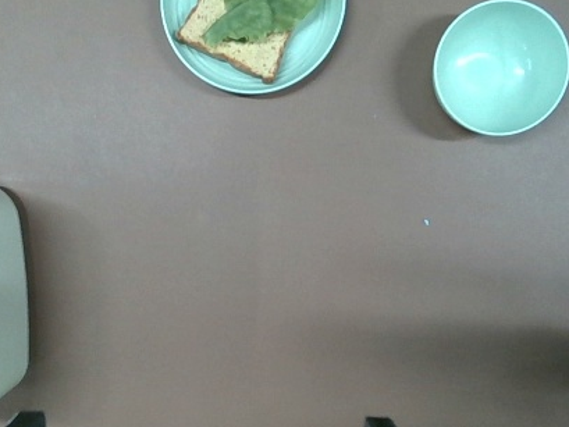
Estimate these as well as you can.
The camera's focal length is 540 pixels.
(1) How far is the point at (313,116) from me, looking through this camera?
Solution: 24 inches
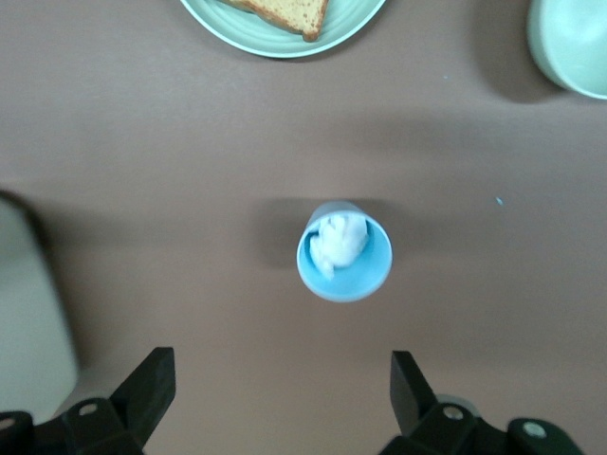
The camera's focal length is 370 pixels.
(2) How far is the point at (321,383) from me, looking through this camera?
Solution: 17 inches
